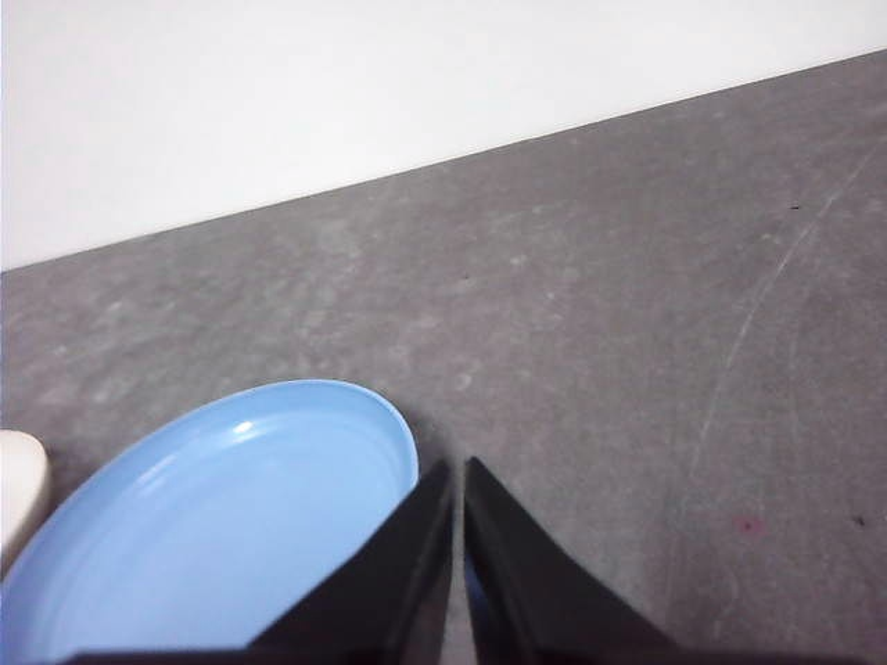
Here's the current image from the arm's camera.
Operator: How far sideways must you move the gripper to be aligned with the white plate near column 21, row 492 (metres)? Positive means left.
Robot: +0.257
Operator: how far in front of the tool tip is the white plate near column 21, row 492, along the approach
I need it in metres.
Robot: 0.207
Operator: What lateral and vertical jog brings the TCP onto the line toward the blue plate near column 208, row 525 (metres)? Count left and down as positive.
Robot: +0.123, +0.132
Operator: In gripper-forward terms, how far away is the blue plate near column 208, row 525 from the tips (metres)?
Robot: 0.153
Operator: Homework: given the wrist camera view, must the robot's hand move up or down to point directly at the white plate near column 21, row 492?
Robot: down
